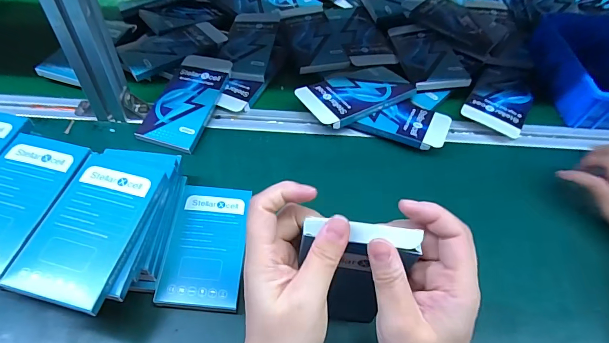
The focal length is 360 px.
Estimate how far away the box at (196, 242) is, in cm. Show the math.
Endpoints: (211, 187), (194, 308)
True size: about 12.7 cm
Apparent size = sqrt((211 - 194)^2 + (308 - 187)^2) = 122 px
Distance from the camera = focal length * true size / apparent size = 360 * 12.7 / 122 = 37.5 cm
